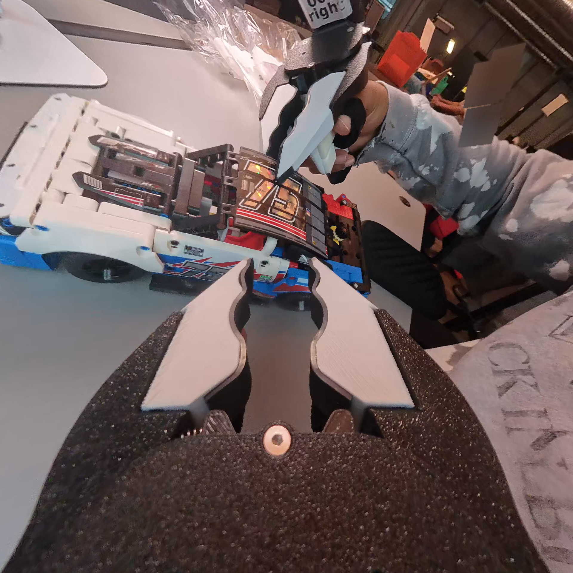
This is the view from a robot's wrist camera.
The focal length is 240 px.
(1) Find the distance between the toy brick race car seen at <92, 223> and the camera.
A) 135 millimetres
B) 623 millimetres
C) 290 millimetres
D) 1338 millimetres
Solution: A
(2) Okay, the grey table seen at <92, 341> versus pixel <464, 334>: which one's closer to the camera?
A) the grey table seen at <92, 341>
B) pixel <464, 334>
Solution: A
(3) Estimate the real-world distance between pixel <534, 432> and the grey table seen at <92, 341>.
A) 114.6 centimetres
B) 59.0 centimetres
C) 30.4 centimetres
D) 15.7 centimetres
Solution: C
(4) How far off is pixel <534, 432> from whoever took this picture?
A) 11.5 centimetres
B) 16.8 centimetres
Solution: B
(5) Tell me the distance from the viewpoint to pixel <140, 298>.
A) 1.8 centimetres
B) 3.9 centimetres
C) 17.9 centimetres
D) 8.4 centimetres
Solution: C
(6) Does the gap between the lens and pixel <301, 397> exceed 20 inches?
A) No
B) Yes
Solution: A
